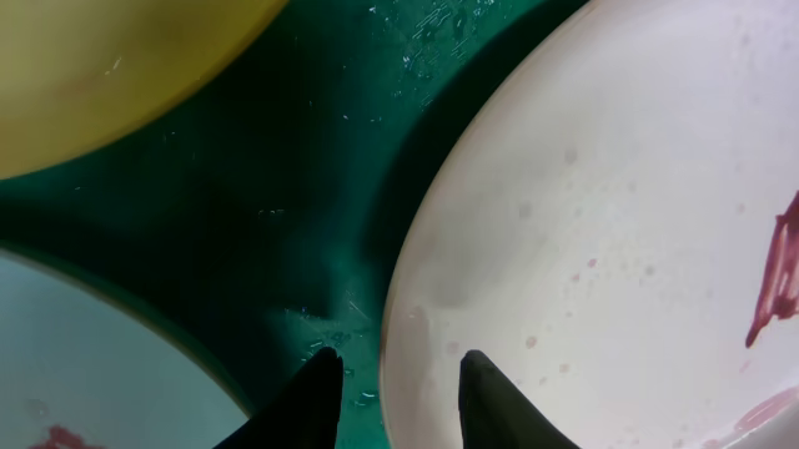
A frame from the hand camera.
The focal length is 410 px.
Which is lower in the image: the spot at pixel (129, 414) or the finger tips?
the spot at pixel (129, 414)
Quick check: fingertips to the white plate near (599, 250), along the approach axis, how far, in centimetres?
about 2.6cm
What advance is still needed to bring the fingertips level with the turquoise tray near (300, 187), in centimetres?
about 1.7cm
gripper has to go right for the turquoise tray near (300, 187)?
no
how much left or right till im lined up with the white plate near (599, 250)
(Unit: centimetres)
5.6cm right
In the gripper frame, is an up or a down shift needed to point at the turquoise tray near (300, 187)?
up
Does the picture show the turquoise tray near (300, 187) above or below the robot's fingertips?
above
